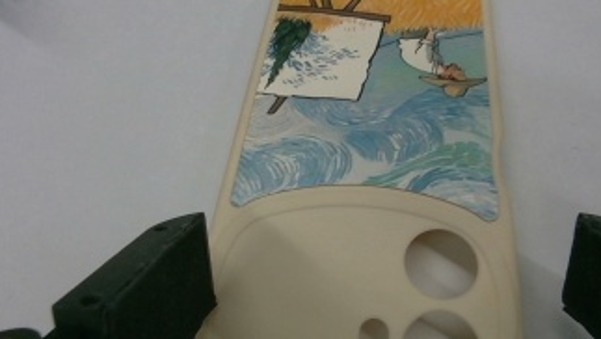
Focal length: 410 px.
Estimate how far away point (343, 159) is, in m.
0.104
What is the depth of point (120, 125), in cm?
14.3
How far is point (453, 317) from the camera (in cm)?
8.8
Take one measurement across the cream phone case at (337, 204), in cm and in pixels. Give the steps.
Actual span ≈ 7.1 cm
Edges: (218, 204), (508, 204)
Span in the image = 508 - 218 = 290 px
